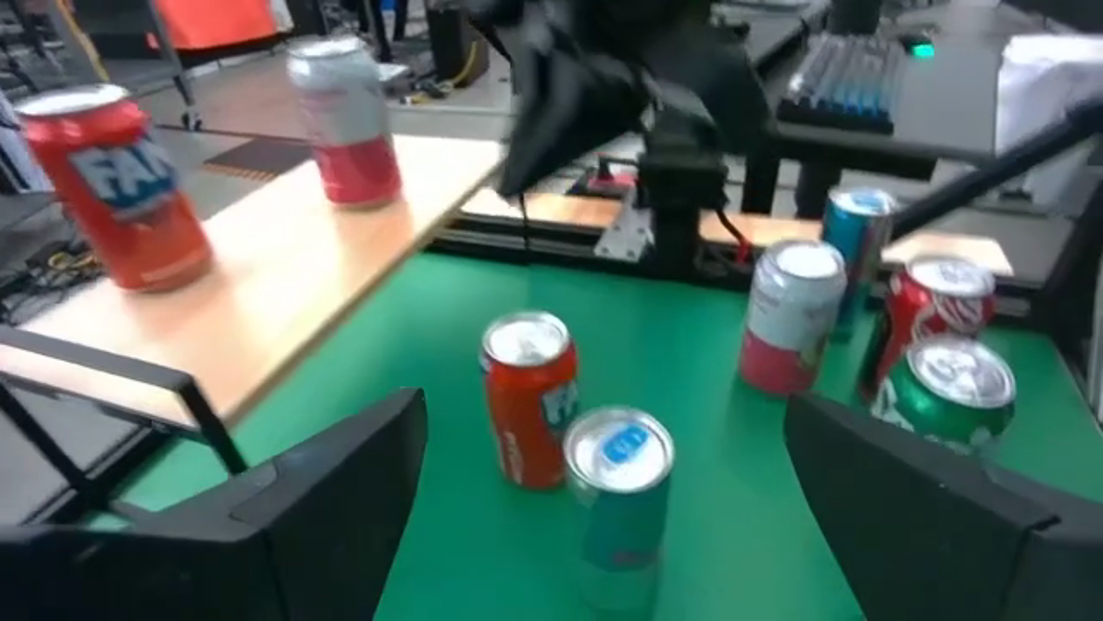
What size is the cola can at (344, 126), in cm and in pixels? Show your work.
Real span ≈ 13.1 cm
Opposite edges: (327, 38), (361, 207)
Span in pixels = √((361 - 327)² + (207 - 38)²) = 172 px
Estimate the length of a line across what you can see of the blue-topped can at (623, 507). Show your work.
Real span ≈ 4.4 cm
Opposite edges: (579, 513), (668, 502)
Span in pixels = √((668 - 579)² + (513 - 502)²) = 90 px
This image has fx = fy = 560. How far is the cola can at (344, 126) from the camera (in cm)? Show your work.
Depth = focal length × real span / span in pixels = 560 × 13.1 / 172 = 42.7 cm
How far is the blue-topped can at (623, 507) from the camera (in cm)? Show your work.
Depth = focal length × real span / span in pixels = 560 × 4.4 / 90 = 27.4 cm
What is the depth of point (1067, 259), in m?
0.486
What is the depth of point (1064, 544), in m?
0.055
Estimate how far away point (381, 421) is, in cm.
8.9
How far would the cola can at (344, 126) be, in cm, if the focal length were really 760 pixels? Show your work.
Depth = focal length × real span / span in pixels = 760 × 13.1 / 172 = 57.9 cm
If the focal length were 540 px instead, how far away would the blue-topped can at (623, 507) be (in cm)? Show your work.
Depth = focal length × real span / span in pixels = 540 × 4.4 / 90 = 26.4 cm
